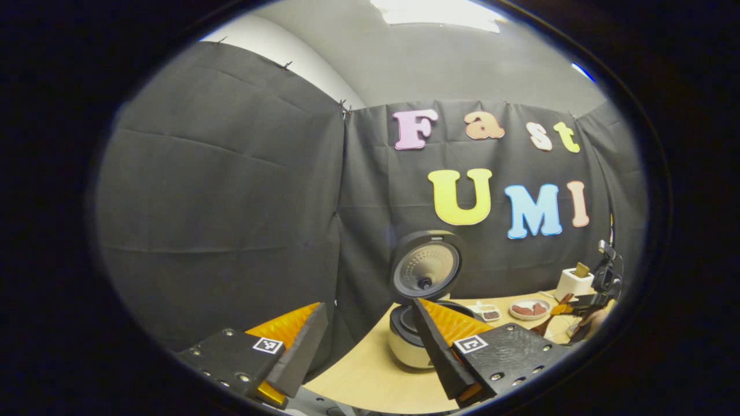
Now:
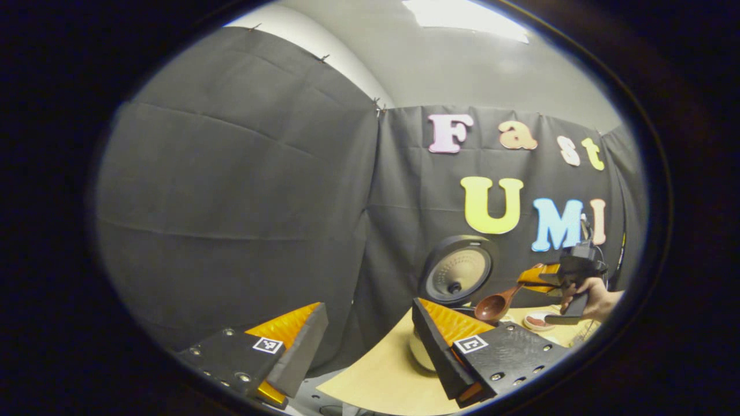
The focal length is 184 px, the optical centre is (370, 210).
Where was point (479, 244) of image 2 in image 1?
[441, 238]
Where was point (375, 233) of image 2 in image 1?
[348, 234]
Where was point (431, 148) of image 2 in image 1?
[397, 145]
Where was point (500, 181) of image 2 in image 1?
[468, 172]
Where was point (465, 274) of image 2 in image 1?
[434, 269]
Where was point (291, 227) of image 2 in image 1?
[264, 235]
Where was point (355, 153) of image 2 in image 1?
[321, 158]
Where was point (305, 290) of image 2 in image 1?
[286, 295]
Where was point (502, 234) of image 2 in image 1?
[474, 225]
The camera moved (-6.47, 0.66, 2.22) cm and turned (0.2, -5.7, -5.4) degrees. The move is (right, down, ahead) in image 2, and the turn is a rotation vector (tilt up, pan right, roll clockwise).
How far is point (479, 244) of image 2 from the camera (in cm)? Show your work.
In image 1: (441, 238)
Lens distortion: too large to triangulate
Depth by eye ~ 45.0 cm
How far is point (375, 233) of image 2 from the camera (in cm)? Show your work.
In image 1: (348, 234)
Lens distortion: small
Corrected for the turn = (348, 234) rotated by (-0.2, 5.7, 5.4) degrees = (364, 233)
Parallax in x = 364 - 375 = -11 px
Pixels from centre = 364 - 370 = -6 px
Depth = (focal length * move right - pixels from centre * move ahead) / parallax = (184 * (-6.47) - (-6) * 2.22) / (-11) = (-1190.48 - (-13.32)) / (-11) = -1177.16 / (-11) = 107.0 cm
